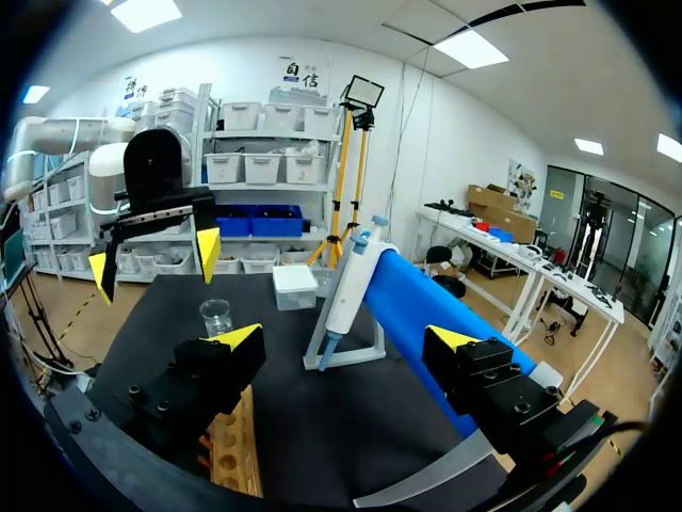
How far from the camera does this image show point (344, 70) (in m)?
1.879

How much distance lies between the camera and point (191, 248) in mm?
1753

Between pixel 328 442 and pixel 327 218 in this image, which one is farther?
pixel 327 218

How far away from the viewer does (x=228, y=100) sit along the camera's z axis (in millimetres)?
1657

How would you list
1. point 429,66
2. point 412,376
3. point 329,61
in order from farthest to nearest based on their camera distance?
point 429,66, point 329,61, point 412,376

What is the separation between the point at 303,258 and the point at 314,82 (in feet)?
6.064

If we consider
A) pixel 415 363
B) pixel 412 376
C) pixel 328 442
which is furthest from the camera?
pixel 412 376

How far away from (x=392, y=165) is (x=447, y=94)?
1.420 meters

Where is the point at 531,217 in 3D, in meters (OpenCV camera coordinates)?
(4.009, -0.695, 3.601)

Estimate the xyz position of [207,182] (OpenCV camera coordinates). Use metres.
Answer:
(-1.120, -0.536, 1.516)

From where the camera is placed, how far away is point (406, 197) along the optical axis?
2.642 m

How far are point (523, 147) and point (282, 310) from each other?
193.62 inches

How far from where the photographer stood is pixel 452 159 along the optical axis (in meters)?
2.655

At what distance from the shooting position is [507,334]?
1337mm

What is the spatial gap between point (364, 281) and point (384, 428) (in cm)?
25.1

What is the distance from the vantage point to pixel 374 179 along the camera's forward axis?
242.4 centimetres

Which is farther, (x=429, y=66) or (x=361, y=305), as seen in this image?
(x=429, y=66)

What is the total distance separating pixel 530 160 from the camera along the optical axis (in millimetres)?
3202

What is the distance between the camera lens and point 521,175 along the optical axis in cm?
315.0

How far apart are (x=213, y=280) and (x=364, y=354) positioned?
513 millimetres

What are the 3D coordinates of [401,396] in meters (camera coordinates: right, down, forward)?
(0.099, 0.261, 0.330)

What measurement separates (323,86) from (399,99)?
0.903 meters

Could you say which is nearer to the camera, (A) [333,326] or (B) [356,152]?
(A) [333,326]
